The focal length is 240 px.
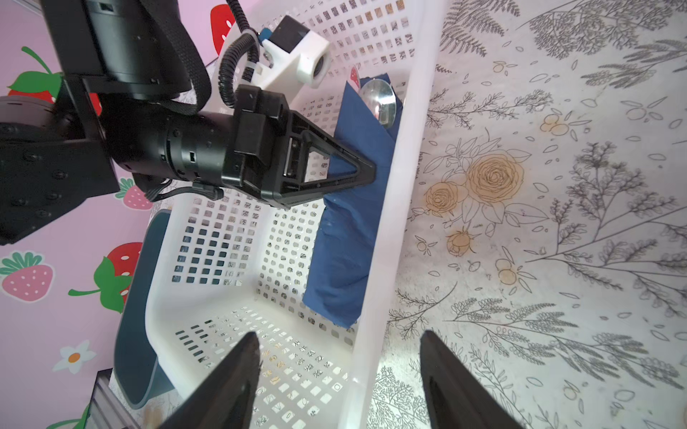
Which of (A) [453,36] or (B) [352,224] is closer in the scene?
(B) [352,224]

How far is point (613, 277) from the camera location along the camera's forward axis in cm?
14.6

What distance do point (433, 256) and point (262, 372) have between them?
17.5 centimetres

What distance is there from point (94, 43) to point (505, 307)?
12.27 inches

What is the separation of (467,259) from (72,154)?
274 mm

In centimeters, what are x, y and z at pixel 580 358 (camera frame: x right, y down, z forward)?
(14.6, 8.5, 14.6)

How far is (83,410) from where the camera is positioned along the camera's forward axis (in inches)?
21.36

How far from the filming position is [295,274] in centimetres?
28.9

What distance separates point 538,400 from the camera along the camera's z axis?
152 mm

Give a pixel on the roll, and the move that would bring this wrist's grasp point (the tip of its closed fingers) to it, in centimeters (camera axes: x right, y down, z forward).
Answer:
(349, 238), offset (0.9, -2.8, 11.0)

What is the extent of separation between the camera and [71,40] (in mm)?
138

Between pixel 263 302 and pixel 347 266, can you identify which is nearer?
pixel 347 266

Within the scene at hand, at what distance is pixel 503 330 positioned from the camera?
6.68 inches

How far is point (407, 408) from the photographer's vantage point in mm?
193

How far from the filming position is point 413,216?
0.732 ft

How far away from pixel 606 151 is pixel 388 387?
0.23 meters

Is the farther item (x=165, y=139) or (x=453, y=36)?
(x=453, y=36)

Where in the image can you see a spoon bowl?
[375, 98]

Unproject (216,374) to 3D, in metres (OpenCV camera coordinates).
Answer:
(-0.037, 0.046, 0.071)
